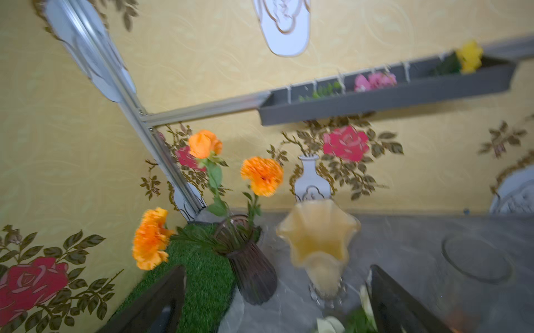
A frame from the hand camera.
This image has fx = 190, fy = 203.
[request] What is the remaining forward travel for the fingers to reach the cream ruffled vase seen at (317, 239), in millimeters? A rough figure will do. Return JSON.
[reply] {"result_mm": 232}
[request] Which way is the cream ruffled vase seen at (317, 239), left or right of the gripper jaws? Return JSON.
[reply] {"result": "right"}
